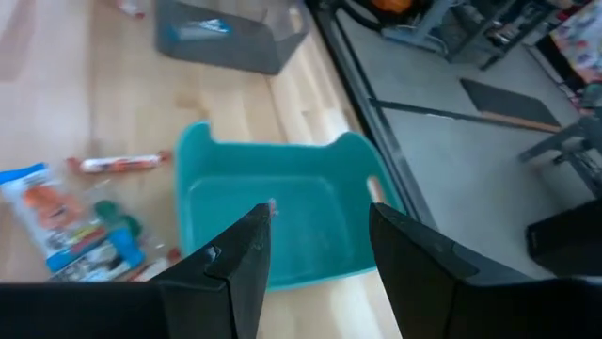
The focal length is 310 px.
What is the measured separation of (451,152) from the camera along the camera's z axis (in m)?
2.118

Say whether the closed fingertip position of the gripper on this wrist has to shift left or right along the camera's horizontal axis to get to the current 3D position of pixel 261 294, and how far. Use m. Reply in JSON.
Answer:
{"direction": "left", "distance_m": 0.022}

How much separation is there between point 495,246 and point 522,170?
3.201 feet

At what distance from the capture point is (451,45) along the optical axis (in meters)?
3.020

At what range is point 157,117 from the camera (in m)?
0.334

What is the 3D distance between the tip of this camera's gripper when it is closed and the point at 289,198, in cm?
23.6

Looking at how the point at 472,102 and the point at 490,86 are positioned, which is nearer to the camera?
the point at 472,102

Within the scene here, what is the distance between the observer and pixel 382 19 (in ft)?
9.093

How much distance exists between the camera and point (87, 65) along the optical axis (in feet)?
1.088

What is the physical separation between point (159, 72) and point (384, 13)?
2.908m

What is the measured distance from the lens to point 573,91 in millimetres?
3798

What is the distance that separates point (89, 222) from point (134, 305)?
257 millimetres

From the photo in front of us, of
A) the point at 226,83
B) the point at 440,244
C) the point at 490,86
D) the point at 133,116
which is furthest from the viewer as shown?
the point at 490,86

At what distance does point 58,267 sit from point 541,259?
2.317 metres

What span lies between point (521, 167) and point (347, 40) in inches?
66.88

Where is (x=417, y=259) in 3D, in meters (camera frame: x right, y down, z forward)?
(0.029, 0.023, 0.075)

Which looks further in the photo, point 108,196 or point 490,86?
point 490,86

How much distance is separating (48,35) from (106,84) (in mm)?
85

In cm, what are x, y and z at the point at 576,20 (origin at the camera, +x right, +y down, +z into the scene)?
(342.3, -181.1, 378.3)

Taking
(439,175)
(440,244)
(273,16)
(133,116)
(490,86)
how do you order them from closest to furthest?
(440,244) → (133,116) → (273,16) → (439,175) → (490,86)

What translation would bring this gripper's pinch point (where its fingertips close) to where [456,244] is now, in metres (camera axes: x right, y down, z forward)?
(0.028, 0.001, -0.034)

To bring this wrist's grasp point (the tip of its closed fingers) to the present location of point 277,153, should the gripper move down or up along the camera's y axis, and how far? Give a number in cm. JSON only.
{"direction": "up", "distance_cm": 3.2}

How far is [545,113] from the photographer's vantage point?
3263 millimetres

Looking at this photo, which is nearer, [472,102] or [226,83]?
[226,83]

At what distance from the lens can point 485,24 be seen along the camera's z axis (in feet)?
8.948

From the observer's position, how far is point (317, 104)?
1.506ft

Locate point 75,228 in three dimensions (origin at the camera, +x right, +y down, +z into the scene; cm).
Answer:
(-17.3, 4.8, 23.5)
